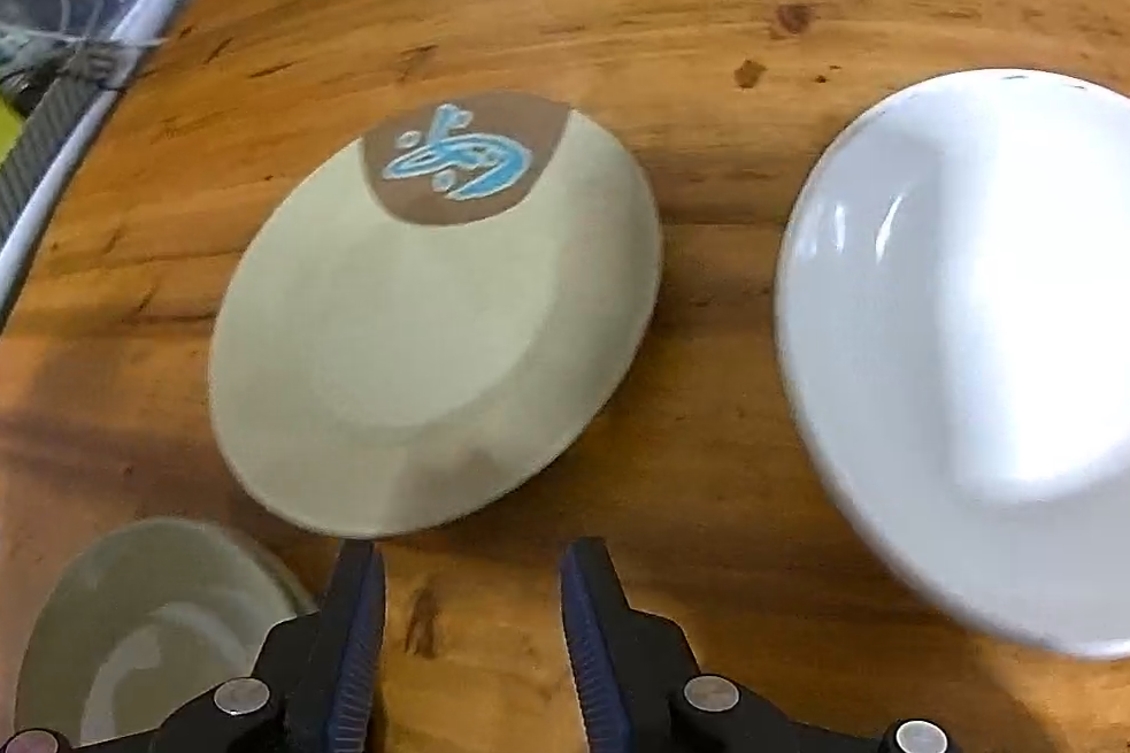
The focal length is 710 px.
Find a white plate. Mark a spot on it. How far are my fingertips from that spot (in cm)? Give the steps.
Where the fingertips would meet: at (471, 572), depth ≈ 12.9 cm
White plate: at (444, 305), depth ≈ 21.3 cm
Ahead = object depth - fingertip depth = 21.3 - 12.9 = 8.4 cm
Right of the fingertips ≈ -0.8 cm
Down from the fingertips ≈ -5.8 cm
Total distance = sqrt(ahead^2 + right^2 + down^2) = sqrt(8.4^2 + (-0.8)^2 + (-5.8)^2) = 10.2 cm
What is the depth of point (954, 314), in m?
0.119
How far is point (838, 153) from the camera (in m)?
0.115
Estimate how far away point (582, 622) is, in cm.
9.8
